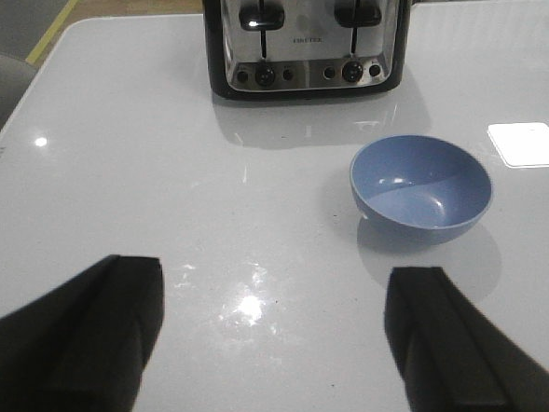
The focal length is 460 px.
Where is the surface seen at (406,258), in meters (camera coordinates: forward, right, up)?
(0.448, 0.129, -0.051)

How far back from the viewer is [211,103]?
2.134 ft

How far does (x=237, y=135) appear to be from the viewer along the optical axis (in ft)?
1.953

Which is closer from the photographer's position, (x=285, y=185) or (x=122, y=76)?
(x=285, y=185)

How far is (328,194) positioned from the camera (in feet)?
1.688

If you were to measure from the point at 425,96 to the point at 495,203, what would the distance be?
21.2cm

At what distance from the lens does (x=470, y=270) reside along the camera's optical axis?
1.428ft

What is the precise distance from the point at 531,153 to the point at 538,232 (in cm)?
12.9

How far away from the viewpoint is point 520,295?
414 millimetres

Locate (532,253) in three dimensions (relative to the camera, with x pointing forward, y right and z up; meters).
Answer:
(0.446, 0.251, -0.046)

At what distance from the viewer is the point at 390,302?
0.106 m

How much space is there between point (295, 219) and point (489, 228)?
0.656 feet

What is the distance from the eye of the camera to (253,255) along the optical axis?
0.458 m

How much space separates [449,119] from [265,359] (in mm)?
401

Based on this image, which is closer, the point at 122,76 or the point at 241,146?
the point at 241,146

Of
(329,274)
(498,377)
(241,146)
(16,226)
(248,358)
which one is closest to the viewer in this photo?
(498,377)

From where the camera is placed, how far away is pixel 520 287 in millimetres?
419

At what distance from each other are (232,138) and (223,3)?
0.163 m

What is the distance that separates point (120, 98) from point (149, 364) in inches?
16.56

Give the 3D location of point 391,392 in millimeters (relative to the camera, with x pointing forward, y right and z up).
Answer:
(361, 91, -144)

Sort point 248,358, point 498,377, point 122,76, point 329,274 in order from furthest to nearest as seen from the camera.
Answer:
1. point 122,76
2. point 329,274
3. point 248,358
4. point 498,377

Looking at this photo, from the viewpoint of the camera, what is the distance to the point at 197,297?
42.9 cm
